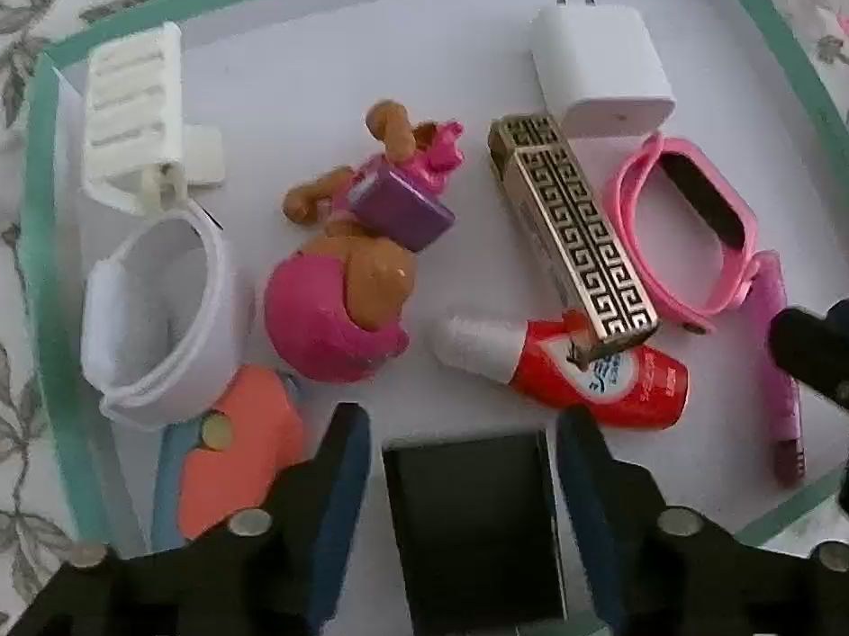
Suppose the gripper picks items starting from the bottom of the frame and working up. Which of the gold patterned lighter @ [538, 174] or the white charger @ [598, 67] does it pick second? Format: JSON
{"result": "the white charger"}

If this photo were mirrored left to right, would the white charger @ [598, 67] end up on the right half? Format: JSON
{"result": "no"}

